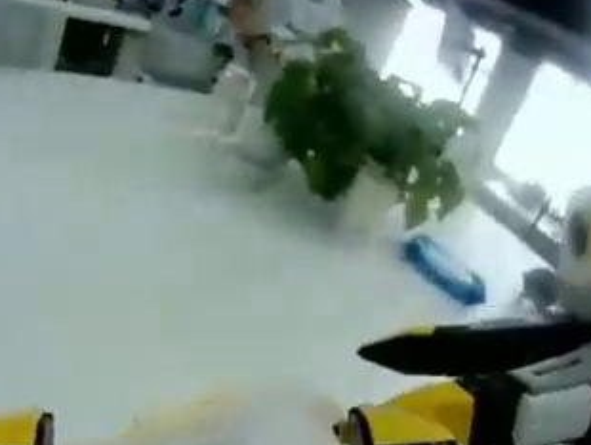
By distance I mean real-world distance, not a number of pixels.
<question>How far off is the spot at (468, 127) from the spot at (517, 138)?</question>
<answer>Approximately 4179 millimetres</answer>
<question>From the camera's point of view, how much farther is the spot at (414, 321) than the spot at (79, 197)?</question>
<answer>Approximately 121 millimetres</answer>
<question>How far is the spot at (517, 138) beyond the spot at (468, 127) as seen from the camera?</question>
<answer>Approximately 3415 millimetres</answer>
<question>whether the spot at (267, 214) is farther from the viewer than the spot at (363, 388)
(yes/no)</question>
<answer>Yes</answer>
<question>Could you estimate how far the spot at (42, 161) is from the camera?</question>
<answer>Approximately 436 millimetres</answer>
